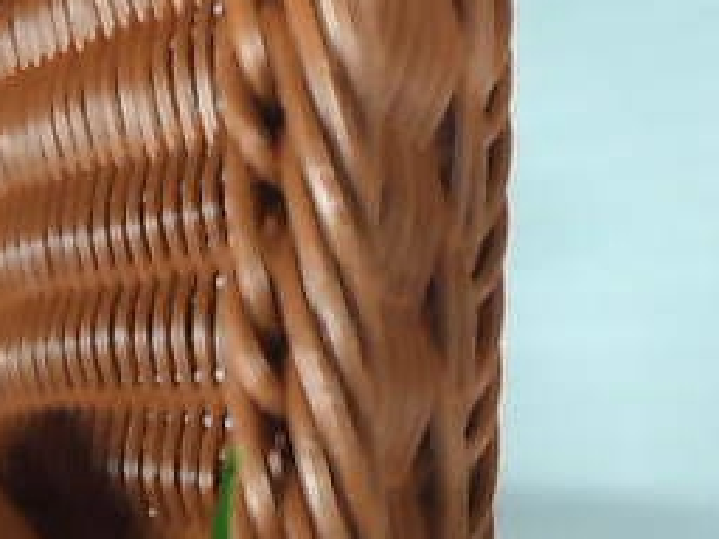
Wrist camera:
distance from camera to the spot at pixel (318, 335):
11 cm
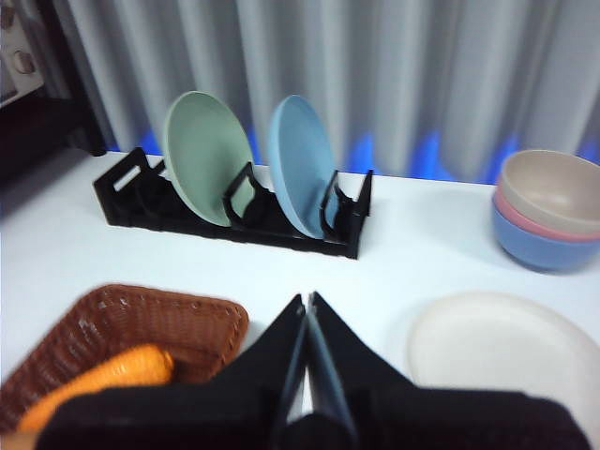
distance from camera to the corn at (102, 373):
39 cm
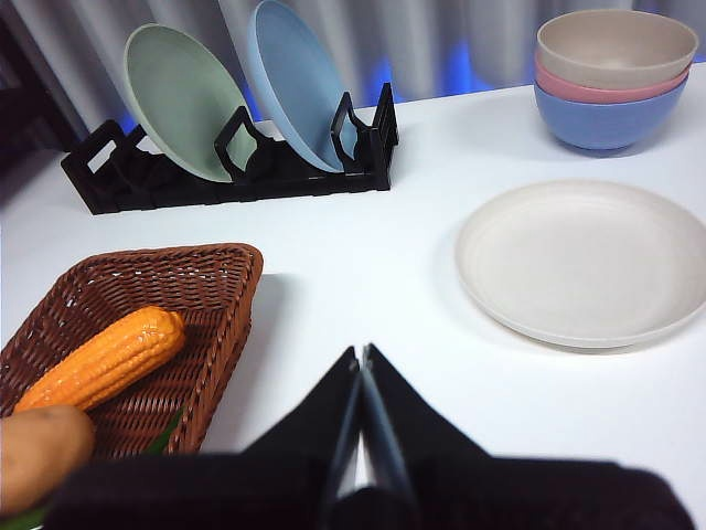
distance from camera to the spot at pixel (56, 80):
80 cm
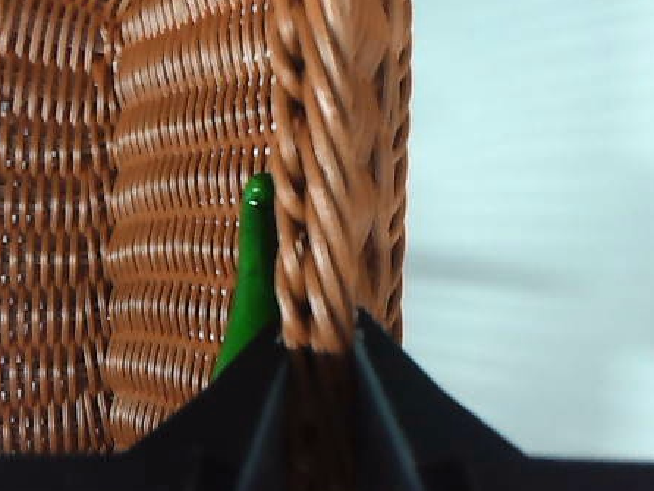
distance from camera to the basket at (32, 145):
25 cm
